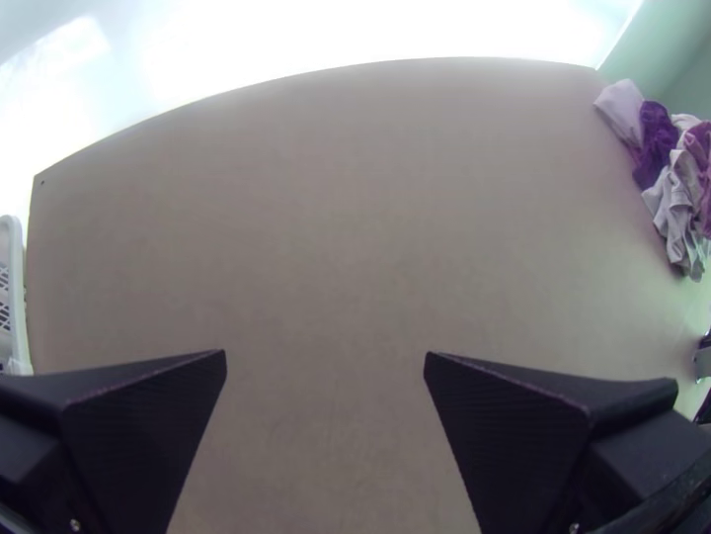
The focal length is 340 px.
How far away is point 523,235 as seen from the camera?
0.373 m

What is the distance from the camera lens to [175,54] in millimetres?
415

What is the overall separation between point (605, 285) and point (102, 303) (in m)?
0.608

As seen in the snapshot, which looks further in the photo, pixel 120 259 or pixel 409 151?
pixel 409 151

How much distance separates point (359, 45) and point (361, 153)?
32.5cm

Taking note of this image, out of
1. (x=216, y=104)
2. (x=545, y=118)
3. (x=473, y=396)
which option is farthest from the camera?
(x=545, y=118)

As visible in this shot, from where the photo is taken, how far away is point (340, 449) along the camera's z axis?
26.8 centimetres

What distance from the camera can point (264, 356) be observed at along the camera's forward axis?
0.948 feet

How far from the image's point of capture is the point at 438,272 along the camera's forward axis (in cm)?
34.1

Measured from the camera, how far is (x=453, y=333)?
0.320 metres

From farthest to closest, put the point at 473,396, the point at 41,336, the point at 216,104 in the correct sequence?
the point at 216,104 → the point at 41,336 → the point at 473,396

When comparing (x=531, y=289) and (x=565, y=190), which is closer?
(x=531, y=289)

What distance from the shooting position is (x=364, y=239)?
343mm

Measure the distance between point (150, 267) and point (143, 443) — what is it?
0.973ft

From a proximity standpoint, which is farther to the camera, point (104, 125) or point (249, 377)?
point (104, 125)

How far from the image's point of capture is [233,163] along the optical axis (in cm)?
35.7

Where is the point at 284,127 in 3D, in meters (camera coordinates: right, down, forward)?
(-0.083, -0.171, 0.384)

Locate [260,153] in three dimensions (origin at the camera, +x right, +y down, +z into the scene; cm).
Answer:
(-10.7, -13.1, 36.6)

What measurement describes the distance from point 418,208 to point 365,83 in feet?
0.690

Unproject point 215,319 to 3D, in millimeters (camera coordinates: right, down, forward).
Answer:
(-129, 49, 294)

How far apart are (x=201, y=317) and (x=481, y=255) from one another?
11.55 inches

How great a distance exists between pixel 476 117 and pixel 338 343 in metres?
0.369

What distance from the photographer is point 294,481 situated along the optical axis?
0.253 metres
